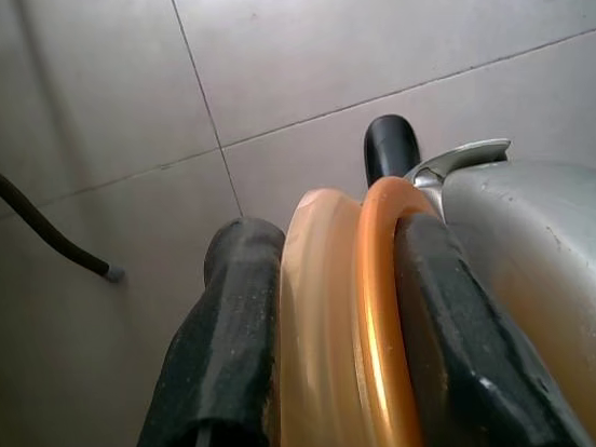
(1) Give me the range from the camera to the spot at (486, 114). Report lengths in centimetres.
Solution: around 58.1 cm
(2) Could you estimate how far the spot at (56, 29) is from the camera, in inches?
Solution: around 25.4 in
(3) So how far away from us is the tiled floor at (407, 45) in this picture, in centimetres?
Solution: around 58.2 cm
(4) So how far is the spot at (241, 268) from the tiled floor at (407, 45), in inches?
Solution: around 22.8 in
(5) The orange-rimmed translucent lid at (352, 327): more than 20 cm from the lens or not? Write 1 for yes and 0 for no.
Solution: 0
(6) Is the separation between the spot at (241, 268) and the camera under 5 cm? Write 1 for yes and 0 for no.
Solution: 0
